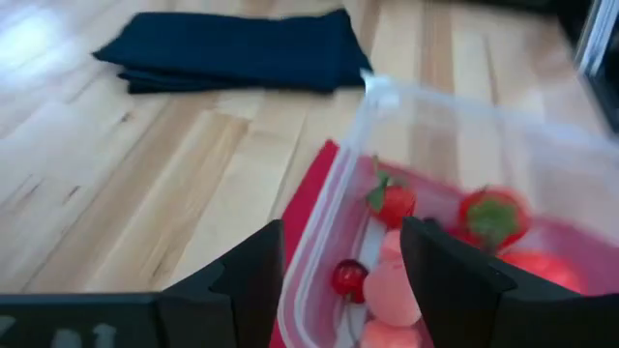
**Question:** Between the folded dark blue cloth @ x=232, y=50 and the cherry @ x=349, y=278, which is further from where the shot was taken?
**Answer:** The folded dark blue cloth.

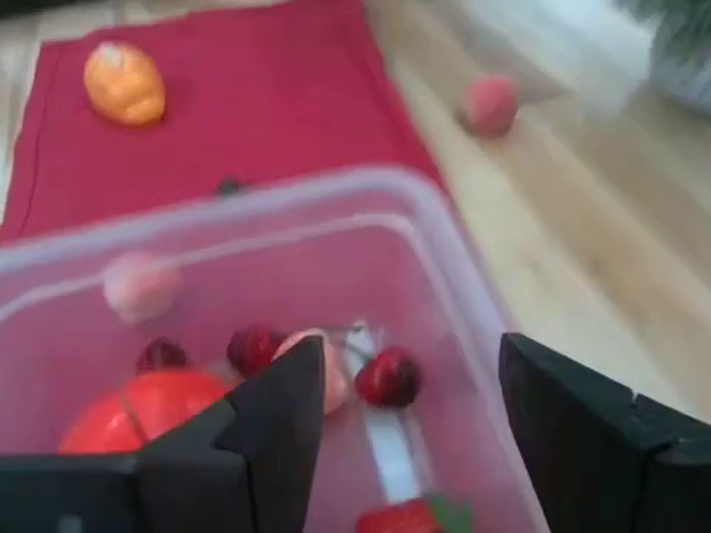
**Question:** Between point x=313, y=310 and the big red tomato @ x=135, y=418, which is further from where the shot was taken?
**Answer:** Point x=313, y=310.

